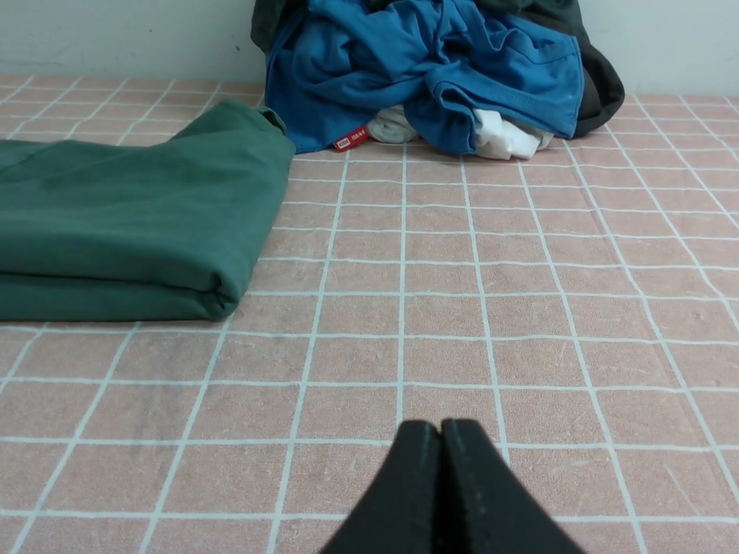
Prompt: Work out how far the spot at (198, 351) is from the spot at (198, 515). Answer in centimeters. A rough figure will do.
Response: 11 cm

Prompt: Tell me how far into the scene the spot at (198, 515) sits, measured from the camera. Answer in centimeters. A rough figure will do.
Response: 29 cm

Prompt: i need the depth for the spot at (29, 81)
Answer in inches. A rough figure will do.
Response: 31 in

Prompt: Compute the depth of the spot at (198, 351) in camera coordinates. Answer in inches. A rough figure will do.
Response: 15 in

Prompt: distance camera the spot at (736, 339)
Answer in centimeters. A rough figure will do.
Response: 39 cm

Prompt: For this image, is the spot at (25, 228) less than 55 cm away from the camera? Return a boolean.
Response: true

